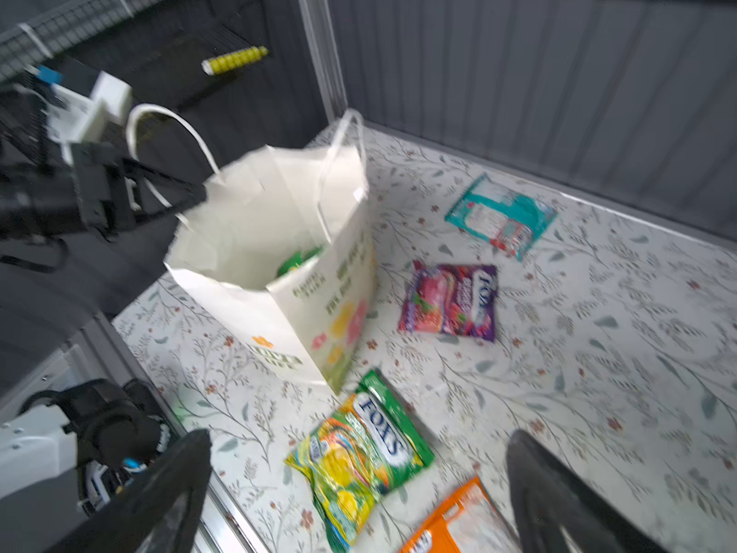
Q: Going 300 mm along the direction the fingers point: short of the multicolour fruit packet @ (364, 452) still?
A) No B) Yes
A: A)
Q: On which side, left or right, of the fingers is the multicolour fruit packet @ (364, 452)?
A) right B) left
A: A)
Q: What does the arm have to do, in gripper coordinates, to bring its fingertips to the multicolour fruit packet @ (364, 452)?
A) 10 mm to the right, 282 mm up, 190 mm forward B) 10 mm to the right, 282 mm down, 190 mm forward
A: B)
